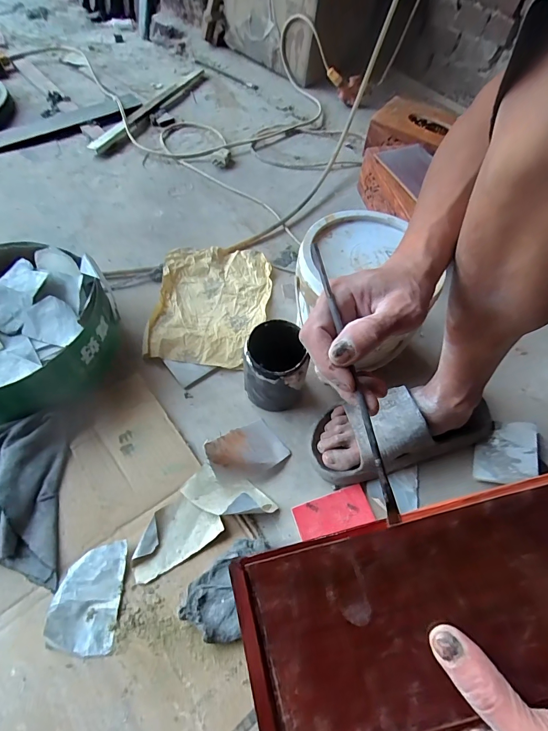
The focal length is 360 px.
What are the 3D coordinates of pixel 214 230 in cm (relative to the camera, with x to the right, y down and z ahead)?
(-12.4, -28.1, 74.8)

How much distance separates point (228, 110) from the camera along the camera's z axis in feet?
3.27

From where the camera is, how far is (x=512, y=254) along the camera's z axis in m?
0.26

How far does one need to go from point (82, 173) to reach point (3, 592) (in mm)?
831

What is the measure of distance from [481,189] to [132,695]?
21.57 inches

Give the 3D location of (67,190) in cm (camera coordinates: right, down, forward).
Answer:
(-45.9, -38.9, 79.8)

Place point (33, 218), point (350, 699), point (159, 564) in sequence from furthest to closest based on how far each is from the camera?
1. point (33, 218)
2. point (159, 564)
3. point (350, 699)

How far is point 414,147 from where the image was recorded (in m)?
0.76

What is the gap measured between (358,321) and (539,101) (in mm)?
149

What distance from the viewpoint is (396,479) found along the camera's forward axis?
1.628 ft

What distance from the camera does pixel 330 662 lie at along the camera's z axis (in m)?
0.22

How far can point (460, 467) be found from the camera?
51.4 cm

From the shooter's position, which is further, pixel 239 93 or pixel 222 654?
pixel 239 93

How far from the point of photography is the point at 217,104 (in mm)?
1014

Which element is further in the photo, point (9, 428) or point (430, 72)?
point (430, 72)

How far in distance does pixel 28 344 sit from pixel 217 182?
544mm

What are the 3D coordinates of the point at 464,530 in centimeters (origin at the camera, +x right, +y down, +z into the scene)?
(12.4, 10.7, 23.3)

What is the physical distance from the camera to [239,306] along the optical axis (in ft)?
2.10

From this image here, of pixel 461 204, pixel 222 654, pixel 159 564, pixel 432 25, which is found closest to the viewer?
pixel 461 204

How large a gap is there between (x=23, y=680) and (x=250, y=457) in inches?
12.50

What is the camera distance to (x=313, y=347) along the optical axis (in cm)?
24.9

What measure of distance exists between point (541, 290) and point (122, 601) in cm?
50.8

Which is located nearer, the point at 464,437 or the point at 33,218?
the point at 464,437
